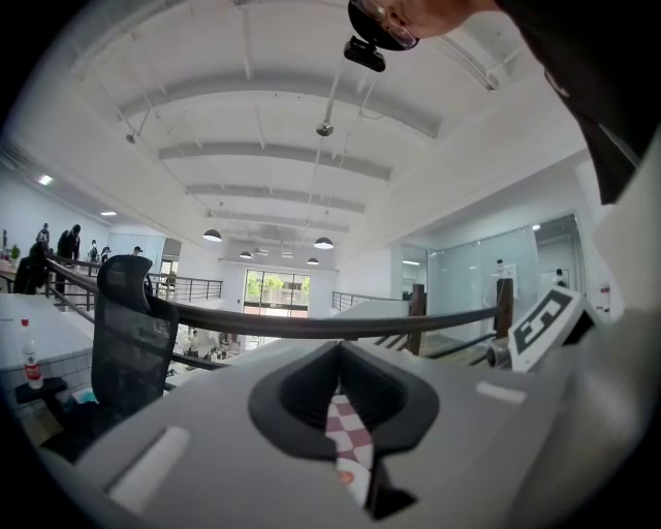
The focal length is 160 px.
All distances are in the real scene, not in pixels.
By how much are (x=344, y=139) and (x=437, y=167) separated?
170.2 centimetres

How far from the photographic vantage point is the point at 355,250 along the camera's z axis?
5179mm

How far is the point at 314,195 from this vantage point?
4179 mm

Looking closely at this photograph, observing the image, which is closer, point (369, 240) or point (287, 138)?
point (287, 138)

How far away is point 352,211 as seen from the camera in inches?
177.14

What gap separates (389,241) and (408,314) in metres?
1.652

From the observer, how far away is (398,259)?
361.9 cm

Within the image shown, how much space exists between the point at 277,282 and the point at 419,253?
4955mm

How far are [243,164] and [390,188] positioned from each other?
11.293ft

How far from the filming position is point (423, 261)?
407.9 centimetres

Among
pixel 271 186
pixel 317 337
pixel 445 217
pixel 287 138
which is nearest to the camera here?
pixel 317 337

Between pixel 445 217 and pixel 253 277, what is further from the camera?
pixel 253 277

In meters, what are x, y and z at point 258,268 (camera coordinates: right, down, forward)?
(-2.912, 0.166, 5.678)

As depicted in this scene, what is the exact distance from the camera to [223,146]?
2.346m

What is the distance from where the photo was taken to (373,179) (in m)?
3.351

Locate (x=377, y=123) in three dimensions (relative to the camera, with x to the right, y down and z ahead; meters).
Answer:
(0.649, -2.110, 1.828)

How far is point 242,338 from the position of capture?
16.380 feet

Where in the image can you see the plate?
[353, 481]
